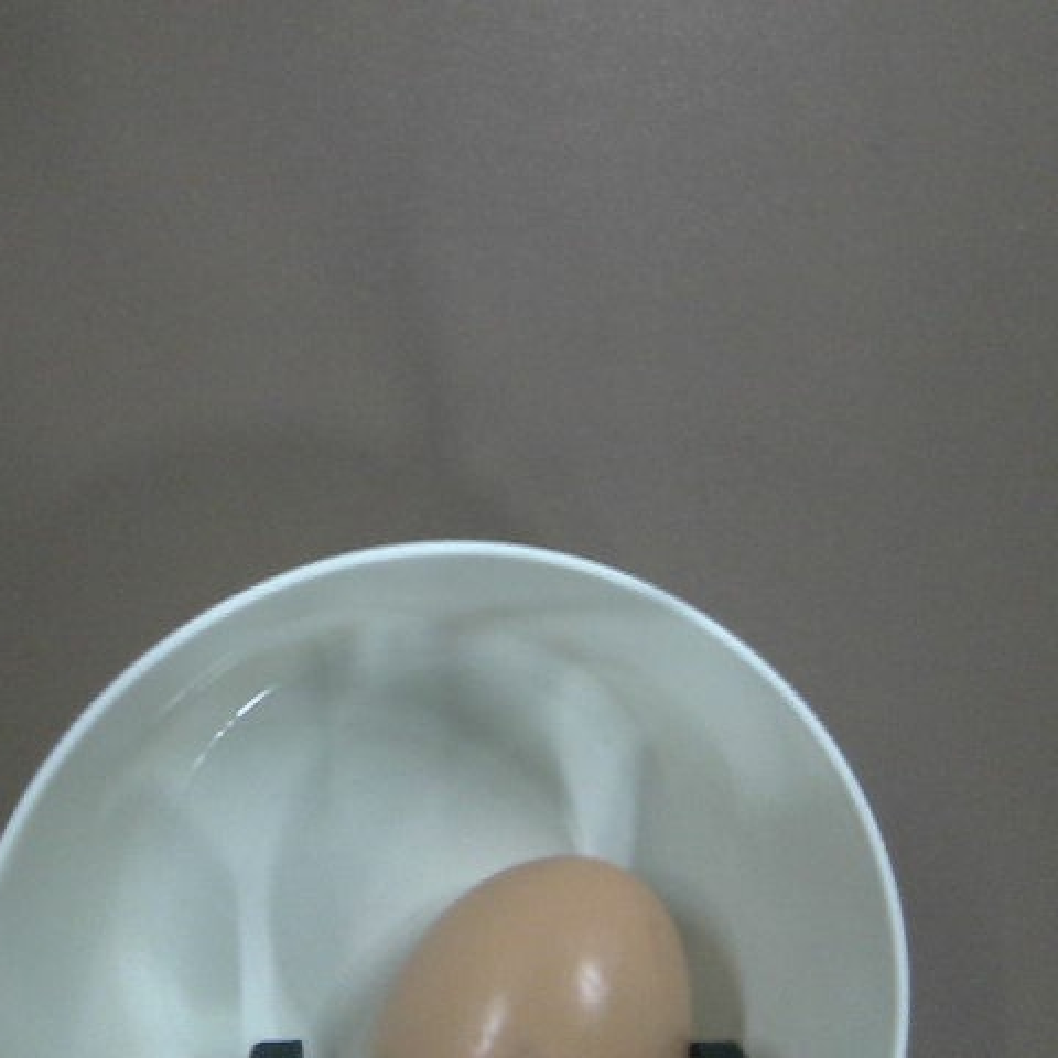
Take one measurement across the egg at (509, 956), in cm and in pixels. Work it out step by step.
Real size ≈ 4.1 cm
Edges: (408, 956), (684, 956)
Apparent size = 684 - 408 = 276 px
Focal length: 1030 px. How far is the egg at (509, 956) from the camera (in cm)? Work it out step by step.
Distance = focal length * real size / apparent size = 1030 * 4.1 / 276 = 15.3 cm
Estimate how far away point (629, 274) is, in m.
0.181
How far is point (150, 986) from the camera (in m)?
0.154
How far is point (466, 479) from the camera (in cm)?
17.6
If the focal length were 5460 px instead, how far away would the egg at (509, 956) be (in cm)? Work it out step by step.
Distance = focal length * real size / apparent size = 5460 * 4.1 / 276 = 81.1 cm
